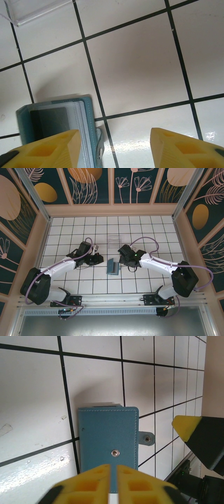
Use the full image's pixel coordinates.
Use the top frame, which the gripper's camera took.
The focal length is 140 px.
Current distance from fingertips to the dark grey credit card seen at 52,120, in inches?
=> Roughly 4.9 inches
